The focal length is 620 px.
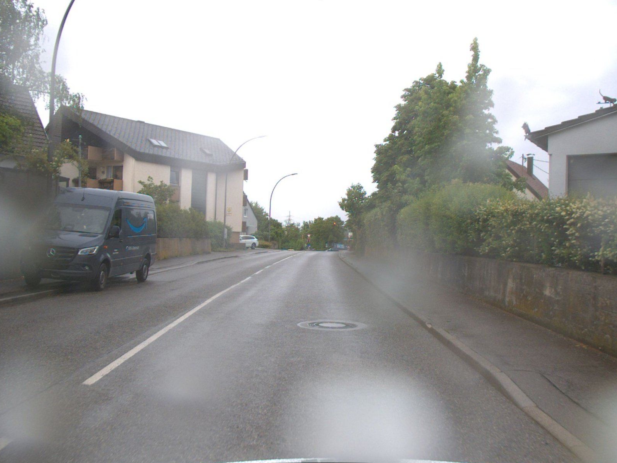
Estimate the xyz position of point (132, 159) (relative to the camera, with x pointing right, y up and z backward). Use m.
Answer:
(-15.09, 5.87, -53.63)

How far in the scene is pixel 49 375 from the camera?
6.64 metres

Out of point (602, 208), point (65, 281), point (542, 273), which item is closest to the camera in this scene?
point (602, 208)

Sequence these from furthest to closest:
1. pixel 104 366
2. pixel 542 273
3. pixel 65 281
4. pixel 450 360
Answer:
pixel 65 281 > pixel 542 273 > pixel 450 360 > pixel 104 366

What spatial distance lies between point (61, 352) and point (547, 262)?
7.37 metres

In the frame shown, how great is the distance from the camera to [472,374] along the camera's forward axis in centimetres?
679

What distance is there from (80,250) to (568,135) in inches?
459

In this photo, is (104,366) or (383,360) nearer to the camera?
(104,366)

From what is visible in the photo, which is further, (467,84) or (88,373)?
(467,84)

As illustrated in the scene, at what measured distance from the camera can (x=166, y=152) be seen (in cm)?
5710

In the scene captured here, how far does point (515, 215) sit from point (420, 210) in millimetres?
8629

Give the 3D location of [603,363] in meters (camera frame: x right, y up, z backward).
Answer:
(3.24, -1.39, -6.81)

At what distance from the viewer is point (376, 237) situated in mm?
34822

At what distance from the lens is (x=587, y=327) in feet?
26.8

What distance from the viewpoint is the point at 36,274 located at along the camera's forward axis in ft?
50.4

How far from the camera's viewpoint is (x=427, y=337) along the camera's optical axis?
30.0 feet

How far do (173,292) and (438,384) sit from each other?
10601mm

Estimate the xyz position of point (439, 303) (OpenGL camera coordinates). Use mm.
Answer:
(2665, -1396, -12635)

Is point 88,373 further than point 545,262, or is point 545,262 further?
point 545,262

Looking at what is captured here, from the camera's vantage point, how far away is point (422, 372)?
22.4ft

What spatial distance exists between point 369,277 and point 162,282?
6620 mm

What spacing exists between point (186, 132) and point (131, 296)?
51.6m

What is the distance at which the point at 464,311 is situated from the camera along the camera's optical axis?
11.2 meters
